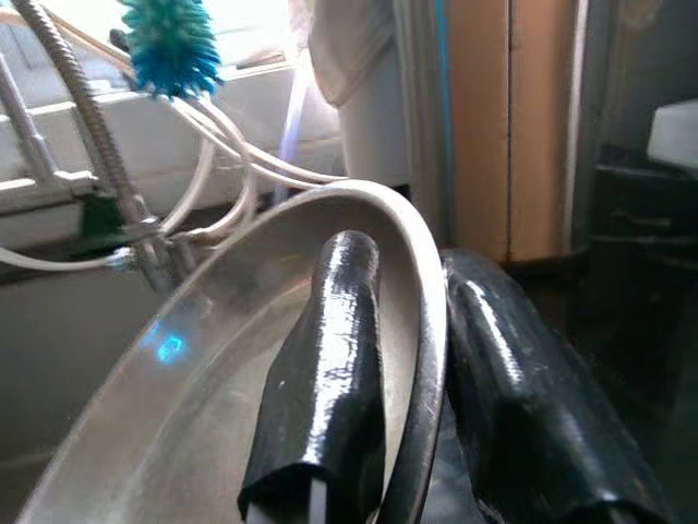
Input: How much further from the camera does the point at (x=88, y=215) appear to be than the point at (x=550, y=105), in cm? No need to be exact. Format: JSON
Output: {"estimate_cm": 21}
Input: How much further from the camera does the point at (x=564, y=212) appear to be than the point at (x=134, y=474), in cm? No need to be exact. Format: JSON
Output: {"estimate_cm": 6}
Input: How much further from the camera does the point at (x=255, y=134) appear to be than the point at (x=473, y=134), in cm? No need to be exact. Format: JSON
Output: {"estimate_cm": 20}
Input: Quick check: how far is the point at (x=564, y=212) from the point at (x=473, y=134), in cm? No need to be exact. Format: JSON
Output: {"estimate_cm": 7}
Input: Camera distance of the point at (x=436, y=116), in cm? No need to be exact. Format: JSON
Output: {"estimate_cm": 24}
